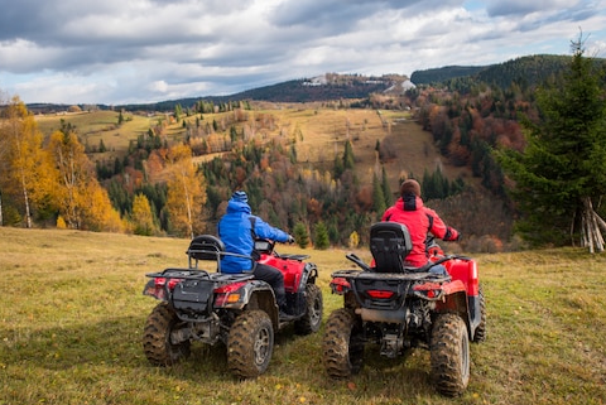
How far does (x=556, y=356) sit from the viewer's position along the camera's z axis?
7.04m

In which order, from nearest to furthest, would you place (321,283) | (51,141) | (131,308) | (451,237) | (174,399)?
(174,399) → (451,237) → (131,308) → (321,283) → (51,141)

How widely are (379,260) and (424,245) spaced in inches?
44.0

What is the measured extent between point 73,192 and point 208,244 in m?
36.1

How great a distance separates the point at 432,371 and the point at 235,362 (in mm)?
2464

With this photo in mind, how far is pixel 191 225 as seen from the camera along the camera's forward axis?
46290 mm

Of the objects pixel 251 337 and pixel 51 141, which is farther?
pixel 51 141

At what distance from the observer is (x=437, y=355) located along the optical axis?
576 centimetres

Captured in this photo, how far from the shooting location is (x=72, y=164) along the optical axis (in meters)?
37.9

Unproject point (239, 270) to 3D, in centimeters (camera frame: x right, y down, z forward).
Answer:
(-97, 103, 703)

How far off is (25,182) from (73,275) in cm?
2601

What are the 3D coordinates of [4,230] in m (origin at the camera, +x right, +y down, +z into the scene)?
(-19.64, 1.84, 29.72)

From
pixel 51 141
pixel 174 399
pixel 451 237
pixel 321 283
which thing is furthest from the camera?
pixel 51 141

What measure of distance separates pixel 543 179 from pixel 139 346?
55.7ft

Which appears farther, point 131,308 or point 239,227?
point 131,308

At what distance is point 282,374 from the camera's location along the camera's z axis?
6553 millimetres

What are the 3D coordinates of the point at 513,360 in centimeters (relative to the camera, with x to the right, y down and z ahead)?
(304, 229, 703)

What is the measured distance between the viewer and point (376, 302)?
6.19 m

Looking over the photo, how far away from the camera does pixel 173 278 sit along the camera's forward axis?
6.43 meters

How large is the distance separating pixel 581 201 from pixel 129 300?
1771cm

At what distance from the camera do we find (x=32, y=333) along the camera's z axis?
8311 millimetres

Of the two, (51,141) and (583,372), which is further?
(51,141)

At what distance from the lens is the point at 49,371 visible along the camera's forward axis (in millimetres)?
6453
